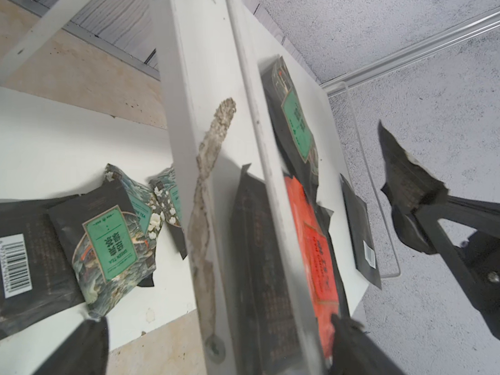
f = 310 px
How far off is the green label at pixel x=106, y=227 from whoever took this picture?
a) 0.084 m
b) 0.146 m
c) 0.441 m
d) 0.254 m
d

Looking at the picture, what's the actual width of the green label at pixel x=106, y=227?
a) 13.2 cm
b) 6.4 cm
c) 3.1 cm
c

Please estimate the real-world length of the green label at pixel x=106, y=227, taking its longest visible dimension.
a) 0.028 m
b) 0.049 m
b

